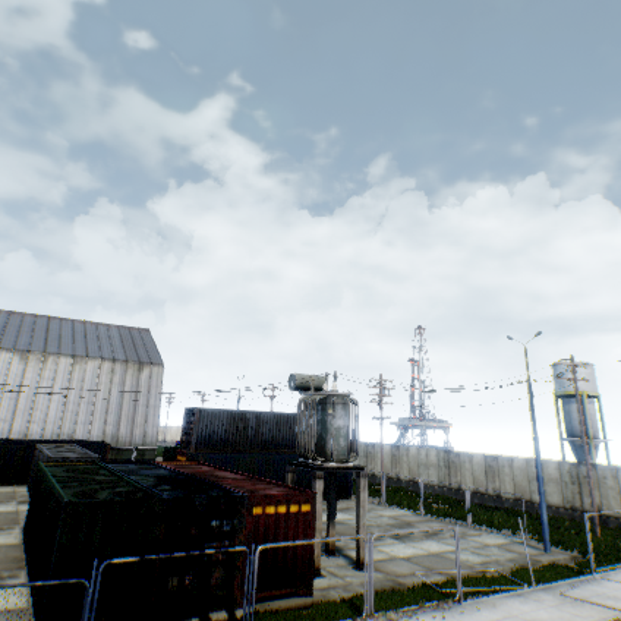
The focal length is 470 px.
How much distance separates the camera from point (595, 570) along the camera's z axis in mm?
20964

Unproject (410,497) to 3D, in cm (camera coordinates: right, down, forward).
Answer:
(794, 1457, 3903)

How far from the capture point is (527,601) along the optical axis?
54.6 ft

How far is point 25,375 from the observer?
50.6 metres

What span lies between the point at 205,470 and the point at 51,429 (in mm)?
34661

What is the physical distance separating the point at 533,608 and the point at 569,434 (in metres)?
40.0

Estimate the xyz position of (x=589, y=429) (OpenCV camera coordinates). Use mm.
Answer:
(28147, 11831, 48842)

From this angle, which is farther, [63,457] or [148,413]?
[148,413]

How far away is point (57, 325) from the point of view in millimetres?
60704

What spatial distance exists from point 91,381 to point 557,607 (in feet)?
163

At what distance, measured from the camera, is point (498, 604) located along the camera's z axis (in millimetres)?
16254

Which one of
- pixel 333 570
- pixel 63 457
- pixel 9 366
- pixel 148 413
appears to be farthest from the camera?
pixel 148 413

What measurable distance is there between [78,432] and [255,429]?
2521 cm

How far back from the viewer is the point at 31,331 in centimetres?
5653

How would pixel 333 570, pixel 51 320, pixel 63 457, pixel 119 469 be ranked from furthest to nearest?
pixel 51 320 > pixel 63 457 > pixel 119 469 > pixel 333 570

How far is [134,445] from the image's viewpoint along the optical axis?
53.7m

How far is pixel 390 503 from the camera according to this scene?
3574cm

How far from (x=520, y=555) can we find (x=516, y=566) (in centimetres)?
184

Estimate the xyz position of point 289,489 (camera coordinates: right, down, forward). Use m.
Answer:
(-0.78, 6.48, 18.07)

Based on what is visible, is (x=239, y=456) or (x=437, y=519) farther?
(x=239, y=456)

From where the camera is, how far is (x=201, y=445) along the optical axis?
113 ft

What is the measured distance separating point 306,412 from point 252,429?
52.9 ft

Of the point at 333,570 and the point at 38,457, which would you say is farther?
the point at 38,457
